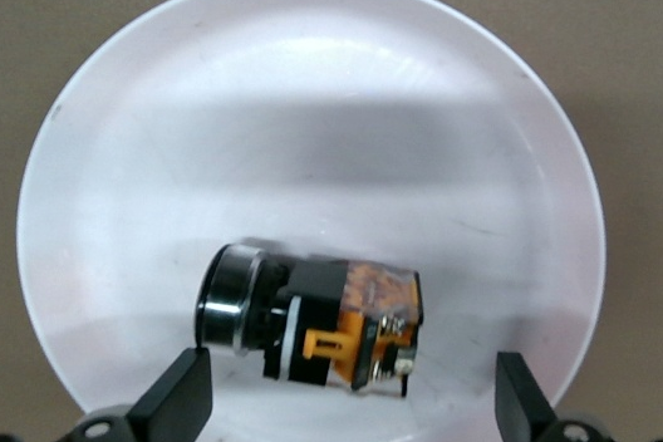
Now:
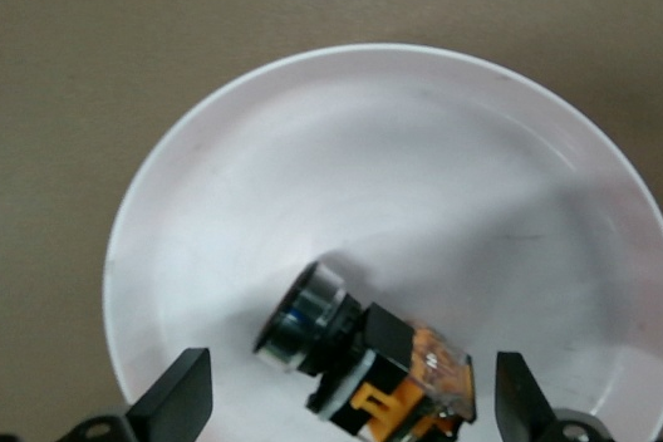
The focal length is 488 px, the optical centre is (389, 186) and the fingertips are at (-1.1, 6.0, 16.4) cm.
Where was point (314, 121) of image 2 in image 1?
[323, 48]
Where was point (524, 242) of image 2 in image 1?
[473, 233]
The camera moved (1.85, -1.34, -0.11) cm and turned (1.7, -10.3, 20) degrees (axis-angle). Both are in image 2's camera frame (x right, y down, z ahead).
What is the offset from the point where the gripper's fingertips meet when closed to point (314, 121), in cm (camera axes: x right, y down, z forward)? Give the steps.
Same point in image 1: (323, 48)
Lens distortion: small
With the camera's turn undone = (323, 48) rotated by (-1.7, 10.3, -20) degrees = (370, 80)
Parallax in x = 370 − 314 = 56 px
Pixels from centre = 370 − 389 = -19 px
Depth = (focal length × move right − pixels from centre × move ahead) / parallax = (488 × 1.85 − (-19) × (-0.11)) / 56 = (902.8 − 2.09) / 56 = 900.71 / 56 = 16.1 cm
Right of the camera = (x − centre x) × depth / focal length = (314 − 389) × 16.1 / 488 = -2.5 cm
Down from the camera = (y − centre y) × depth / focal length = (121 − 186) × 16.1 / 488 = -2.1 cm
From the fingertips = (right, down, depth) − fingertips = (-2.5, -2.1, 16.1) − (-1.1, 6.0, 16.4) = (-1.4, -8.1, -0.3) cm
Is that point where the fingertips would close? no
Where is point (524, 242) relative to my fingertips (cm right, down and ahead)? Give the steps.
Same point in image 1: (473, 233)
Lens distortion: small
With the camera's turn undone = (473, 233) rotated by (-1.7, 10.3, -20) degrees = (580, 201)
Parallax in x = 580 − 524 = 56 px
Pixels from centre = 580 − 389 = 191 px
Depth = (focal length × move right − pixels from centre × move ahead) / parallax = (488 × 1.85 − 191 × (-0.11)) / 56 = (902.8 − (-21.01)) / 56 = 923.81 / 56 = 16.5 cm
Right of the camera = (x − centre x) × depth / focal length = (524 − 389) × 16.5 / 488 = 4.6 cm
Down from the camera = (y − centre y) × depth / focal length = (242 − 186) × 16.5 / 488 = 1.9 cm
From the fingertips = (right, down, depth) − fingertips = (4.6, 1.9, 16.5) − (-1.1, 6.0, 16.4) = (5.7, -4.1, 0.1) cm
Is that point where the fingertips would close? no
